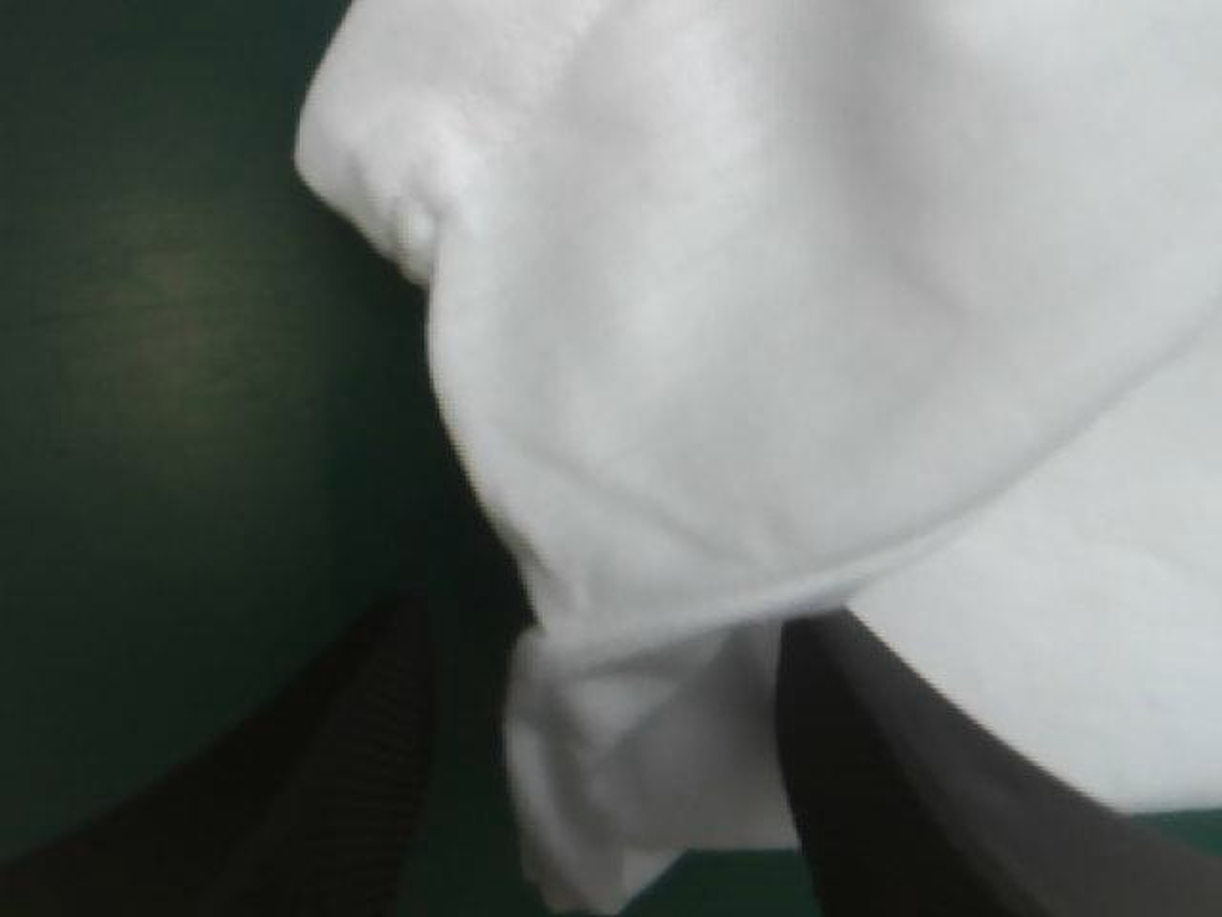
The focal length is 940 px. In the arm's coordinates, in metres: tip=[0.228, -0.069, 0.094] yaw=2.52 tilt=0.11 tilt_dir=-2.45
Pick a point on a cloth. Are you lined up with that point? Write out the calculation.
Cloth: pixel (825, 295)
Spot straight below the gripper: (615, 659)
Gap right in the image: about 0.021 m
Gap up in the image: about 0.047 m
Image right, in the arm's axes = (cos(yaw), sin(yaw)) = (cos(2.52), sin(2.52)) = (-0.813, 0.582)
Image up, in the arm's axes = (-sin(yaw), cos(yaw)) = (-0.582, -0.813)
Move = gap right * image right + gap up * image up = 0.021 * (-0.813, 0.582) + 0.047 * (-0.582, -0.813) = (-0.044, -0.026) m
Goal = tip + move = (0.228, -0.069) + (-0.044, -0.026) = (0.184, -0.095) m
Distance to move = sqrt((-0.044)^2 + (-0.026)^2) = 0.051 m
Lined up (within 0.02 m)? 0.051 >= 0.02, so no
